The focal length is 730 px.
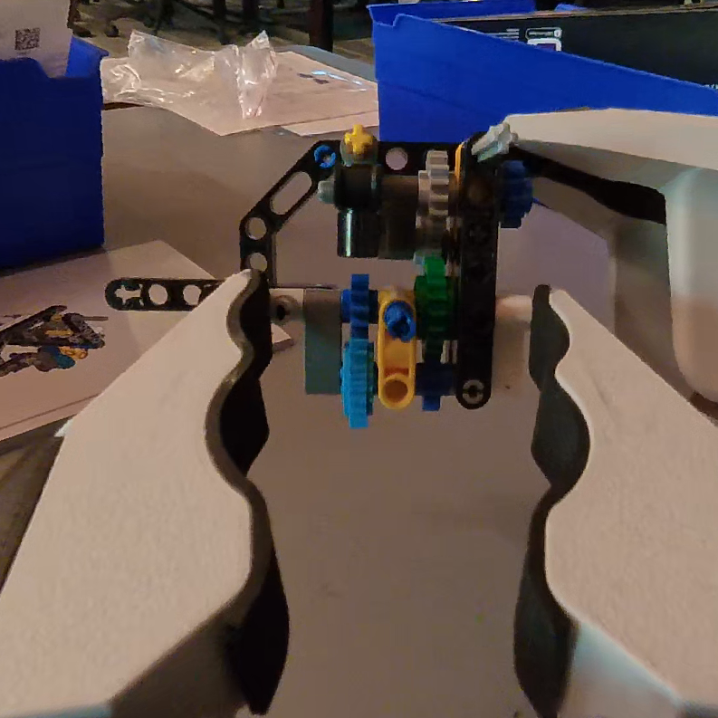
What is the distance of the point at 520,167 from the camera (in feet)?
0.488

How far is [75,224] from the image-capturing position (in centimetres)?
39.6

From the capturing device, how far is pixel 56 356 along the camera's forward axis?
31.9 centimetres

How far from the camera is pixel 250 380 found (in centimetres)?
10.5

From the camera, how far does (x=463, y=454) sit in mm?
279
